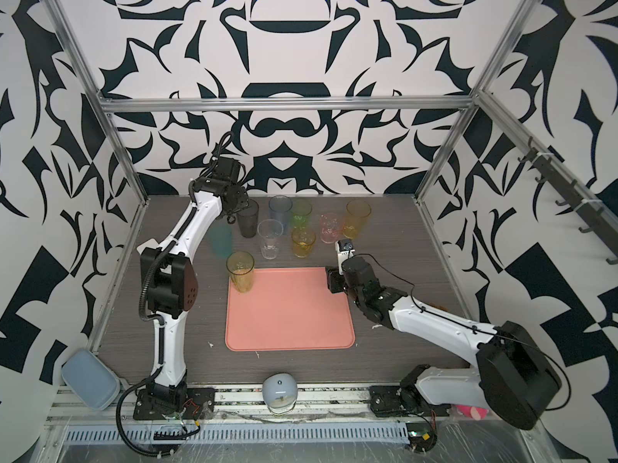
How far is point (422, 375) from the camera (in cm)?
65.4
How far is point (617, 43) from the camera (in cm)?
57.5
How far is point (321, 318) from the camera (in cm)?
90.5
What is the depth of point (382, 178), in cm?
122.6
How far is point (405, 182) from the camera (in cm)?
123.8
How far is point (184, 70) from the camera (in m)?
0.894
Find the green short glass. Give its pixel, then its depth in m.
(301, 209), 1.077 m
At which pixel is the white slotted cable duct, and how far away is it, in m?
(303, 431), 0.717 m
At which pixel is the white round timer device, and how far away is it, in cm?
(280, 390), 69.8 cm
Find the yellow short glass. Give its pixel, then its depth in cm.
(303, 238), 105.2 cm
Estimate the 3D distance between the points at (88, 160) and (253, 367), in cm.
80.8
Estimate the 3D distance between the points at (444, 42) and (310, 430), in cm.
110.7
